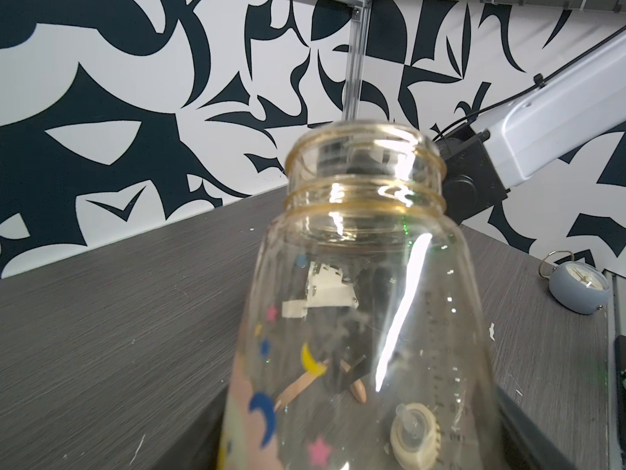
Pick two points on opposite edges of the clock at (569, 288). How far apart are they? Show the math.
True size ≈ 8.6 cm
Edges: (560, 303), (586, 263)
Size in the image = sqrt((586 - 560)^2 + (303 - 263)^2) = 48 px
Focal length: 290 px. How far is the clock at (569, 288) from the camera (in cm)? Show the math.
Depth = focal length * true size / size in the image = 290 * 8.6 / 48 = 52.0 cm
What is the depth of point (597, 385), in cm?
40.1
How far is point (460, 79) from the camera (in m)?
0.70
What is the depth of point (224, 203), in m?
0.68
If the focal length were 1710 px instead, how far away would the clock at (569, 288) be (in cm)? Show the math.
Depth = focal length * true size / size in the image = 1710 * 8.6 / 48 = 306.4 cm
